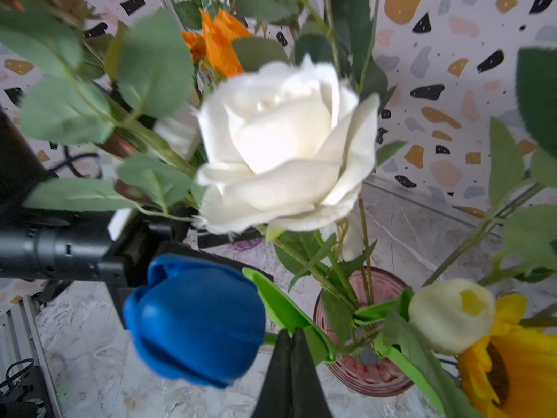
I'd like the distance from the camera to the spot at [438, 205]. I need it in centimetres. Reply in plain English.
About 48.2 centimeters.

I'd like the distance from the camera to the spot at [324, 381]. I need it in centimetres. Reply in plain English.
About 36.6 centimeters.

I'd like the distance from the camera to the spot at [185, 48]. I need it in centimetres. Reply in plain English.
About 10.7 centimeters.

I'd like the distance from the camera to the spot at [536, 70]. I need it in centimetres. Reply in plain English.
About 10.3 centimeters.

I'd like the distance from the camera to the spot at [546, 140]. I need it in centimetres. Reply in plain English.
About 10.1 centimeters.

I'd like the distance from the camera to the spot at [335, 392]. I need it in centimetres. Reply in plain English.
About 35.5 centimeters.

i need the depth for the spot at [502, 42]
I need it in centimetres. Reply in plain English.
Depth: 27.5 centimeters.

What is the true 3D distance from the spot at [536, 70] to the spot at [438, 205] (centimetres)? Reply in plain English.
I'd say 44.2 centimeters.

